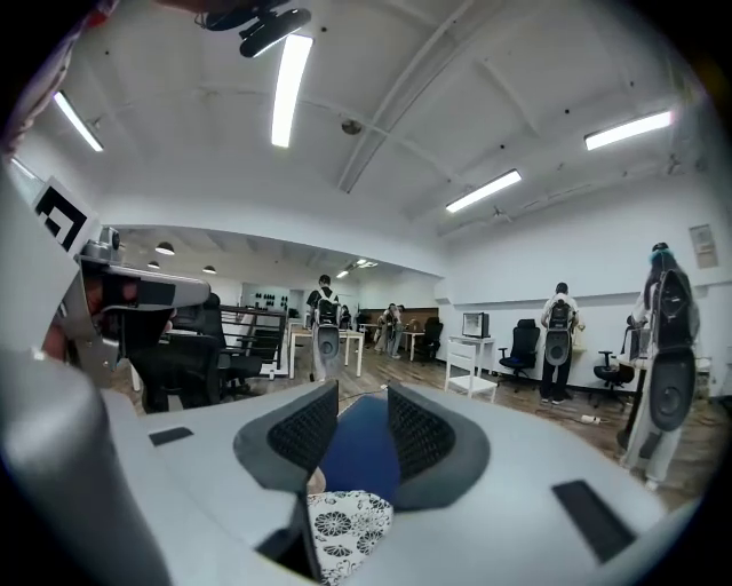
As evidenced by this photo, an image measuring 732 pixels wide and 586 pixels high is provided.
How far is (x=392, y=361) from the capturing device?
3784 mm

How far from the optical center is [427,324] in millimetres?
3998

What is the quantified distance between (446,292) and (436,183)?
2.280m

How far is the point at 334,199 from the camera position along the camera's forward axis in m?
2.756

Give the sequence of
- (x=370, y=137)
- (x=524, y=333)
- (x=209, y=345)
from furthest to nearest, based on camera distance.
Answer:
(x=524, y=333) > (x=370, y=137) > (x=209, y=345)

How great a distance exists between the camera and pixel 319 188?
2.647 meters

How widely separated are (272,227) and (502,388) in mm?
4211

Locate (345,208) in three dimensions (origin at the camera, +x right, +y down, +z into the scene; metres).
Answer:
(-0.342, -1.509, 2.837)

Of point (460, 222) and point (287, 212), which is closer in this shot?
point (287, 212)

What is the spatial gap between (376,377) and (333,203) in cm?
306.9

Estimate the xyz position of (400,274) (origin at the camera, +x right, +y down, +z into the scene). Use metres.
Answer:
(1.131, -0.660, 5.425)

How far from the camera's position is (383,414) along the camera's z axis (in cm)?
41.8

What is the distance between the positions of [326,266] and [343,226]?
2926 millimetres

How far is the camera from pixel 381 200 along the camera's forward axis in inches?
125.25

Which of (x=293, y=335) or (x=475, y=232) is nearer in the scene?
(x=293, y=335)

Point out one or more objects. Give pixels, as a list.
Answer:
- cushion (349,531)
- chair (197,364)

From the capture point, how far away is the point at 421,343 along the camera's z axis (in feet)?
13.359

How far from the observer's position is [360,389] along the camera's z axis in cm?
222.9
